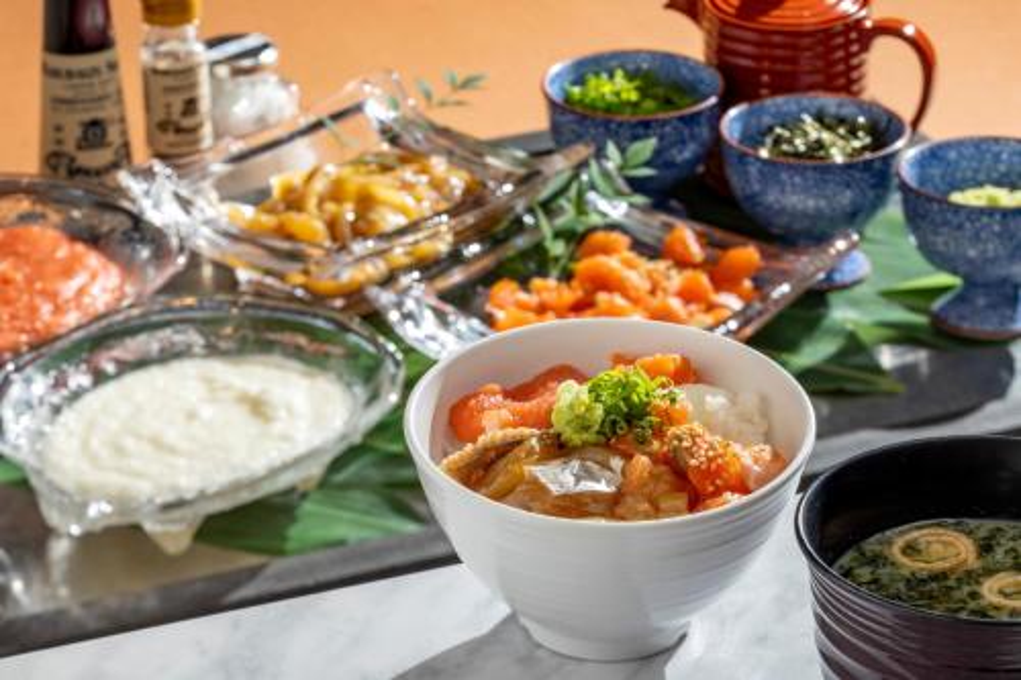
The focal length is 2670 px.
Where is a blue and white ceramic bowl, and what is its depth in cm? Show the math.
Pixel: (811, 182)
Endpoints: (721, 121), (877, 211)
Span in pixels = √((877 − 721)² + (211 − 121)²) = 180 px
Physical span ≈ 7.3 cm
Depth = focal length × physical span / span in pixels = 2670 × 7.3 / 180 = 108.3 cm
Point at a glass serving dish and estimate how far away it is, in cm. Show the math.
Pixel: (472, 274)
Endpoints: (374, 299), (856, 241)
Span in pixels = √((856 − 374)² + (299 − 241)²) = 485 px
Physical span ≈ 19.4 cm
Depth = focal length × physical span / span in pixels = 2670 × 19.4 / 485 = 106.8 cm
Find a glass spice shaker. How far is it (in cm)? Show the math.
Pixel: (248, 86)
Endpoints: (235, 33), (258, 131)
Span in pixels = √((258 − 235)² + (131 − 33)²) = 101 px
Physical span ≈ 4.6 cm
Depth = focal length × physical span / span in pixels = 2670 × 4.6 / 101 = 121.6 cm
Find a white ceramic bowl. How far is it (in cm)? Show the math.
Pixel: (605, 556)
Endpoints: (421, 478), (776, 515)
Span in pixels = √((776 − 421)² + (515 − 478)²) = 357 px
Physical span ≈ 10.5 cm
Depth = focal length × physical span / span in pixels = 2670 × 10.5 / 357 = 78.5 cm
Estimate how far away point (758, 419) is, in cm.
82.4
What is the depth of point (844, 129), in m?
1.115
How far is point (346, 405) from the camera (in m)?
0.979
